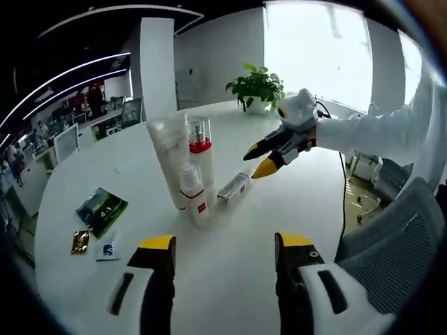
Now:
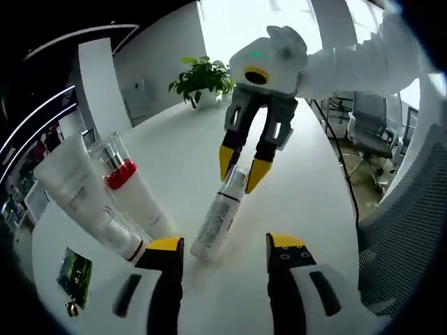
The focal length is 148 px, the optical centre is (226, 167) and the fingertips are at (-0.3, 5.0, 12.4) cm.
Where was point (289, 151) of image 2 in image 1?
[303, 173]
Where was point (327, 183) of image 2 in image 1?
[326, 203]
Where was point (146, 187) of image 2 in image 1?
[211, 159]
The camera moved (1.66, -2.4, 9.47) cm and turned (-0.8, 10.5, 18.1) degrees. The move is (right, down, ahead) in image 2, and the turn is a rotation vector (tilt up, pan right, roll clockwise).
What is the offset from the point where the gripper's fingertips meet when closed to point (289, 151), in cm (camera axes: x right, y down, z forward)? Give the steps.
Same point in image 1: (303, 173)
Lens distortion: too large to triangulate
Depth ≈ 32.2 cm
Right of the camera ≈ 14.8 cm
Down from the camera ≈ -4.0 cm
Offset = (right, down, depth) - fingertips = (14.8, -4.0, 32.2) - (-0.3, 5.0, 12.4) = (15.1, -9.0, 19.8) cm
Would closing now pinch that exact spot? no
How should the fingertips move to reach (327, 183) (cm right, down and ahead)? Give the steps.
Same point in image 1: (326, 203)
Lens distortion: too large to triangulate
Depth ≈ 21.9 cm
Right of the camera ≈ 18.3 cm
Down from the camera ≈ 2.9 cm
Offset = (right, down, depth) - fingertips = (18.3, 2.9, 21.9) - (-0.3, 5.0, 12.4) = (18.6, -2.1, 9.5) cm
Would closing now pinch that exact spot? no
